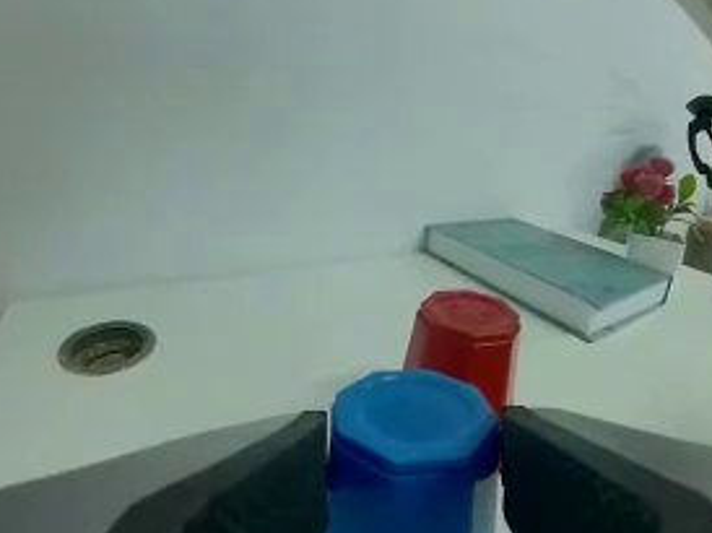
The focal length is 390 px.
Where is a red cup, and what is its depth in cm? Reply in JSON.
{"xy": [463, 336], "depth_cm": 16.2}
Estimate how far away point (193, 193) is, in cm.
32.4
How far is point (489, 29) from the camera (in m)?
0.47
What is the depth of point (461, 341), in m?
0.16
